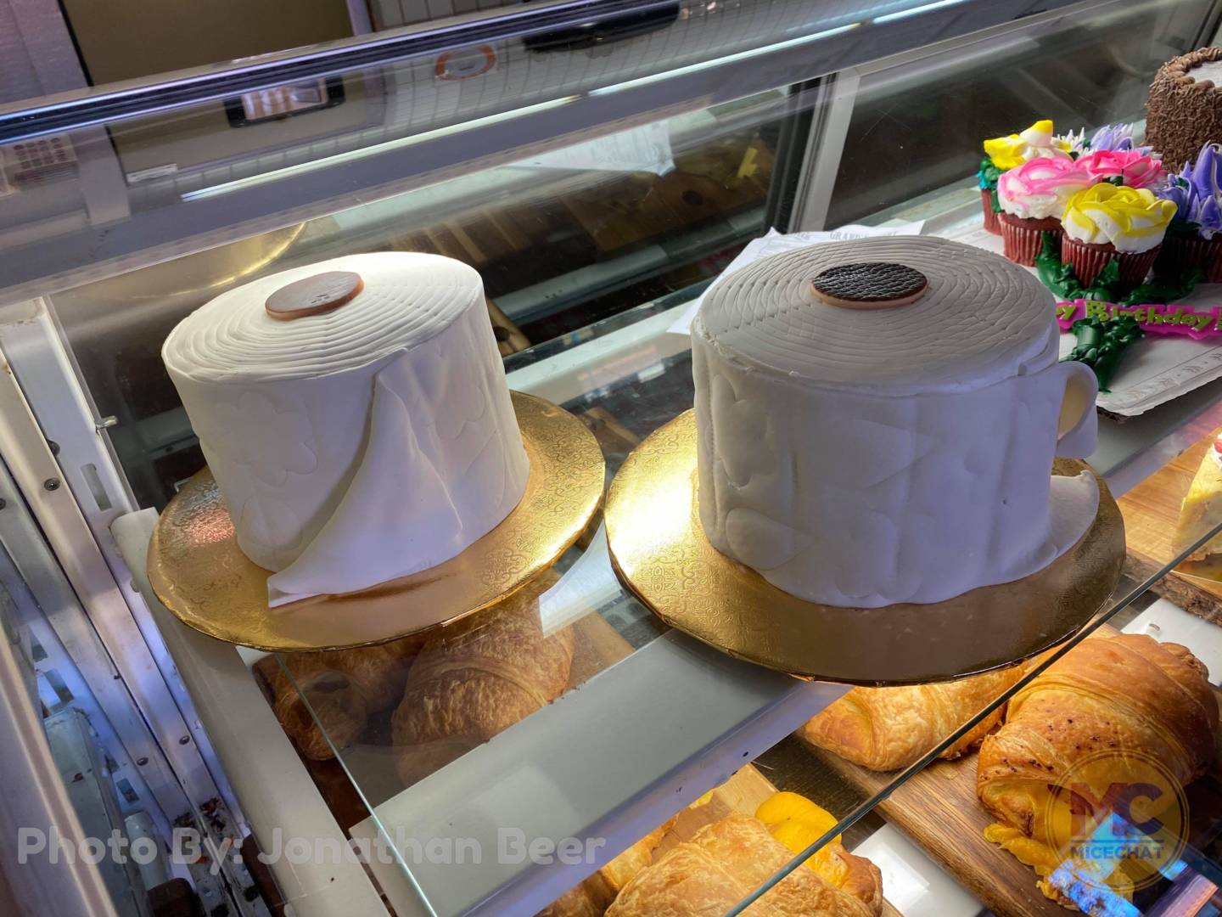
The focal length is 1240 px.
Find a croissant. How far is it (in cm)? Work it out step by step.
Position in the image: (905, 720)
Opposite edges: (800, 738), (1021, 677)
Size in the image = √((1021 - 800)² + (738 - 677)²) = 229 px
Physical size ≈ 11.5 cm
Distance = focal length × physical size / size in the image = 1240 × 11.5 / 229 = 62.3 cm
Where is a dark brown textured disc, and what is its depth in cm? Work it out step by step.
Position in the image: (869, 285)
Opposite edges: (810, 286), (927, 284)
Size in the image = √((927 - 810)² + (286 - 284)²) = 117 px
Physical size ≈ 5.6 cm
Distance = focal length × physical size / size in the image = 1240 × 5.6 / 117 = 59.4 cm
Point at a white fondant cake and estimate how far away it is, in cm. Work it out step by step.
Position in the image: (890, 427)
Opposite edges: (696, 402), (1088, 452)
Size in the image = √((1088 - 696)² + (452 - 402)²) = 395 px
Physical size ≈ 18.4 cm
Distance = focal length × physical size / size in the image = 1240 × 18.4 / 395 = 57.8 cm
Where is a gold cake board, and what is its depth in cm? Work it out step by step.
Position in the image: (836, 631)
Opposite edges: (613, 550), (1078, 627)
Size in the image = √((1078 - 613)² + (627 - 550)²) = 471 px
Physical size ≈ 22.6 cm
Distance = focal length × physical size / size in the image = 1240 × 22.6 / 471 = 59.5 cm
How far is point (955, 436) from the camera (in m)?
0.55
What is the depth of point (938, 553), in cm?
58.4
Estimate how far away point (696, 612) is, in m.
0.59
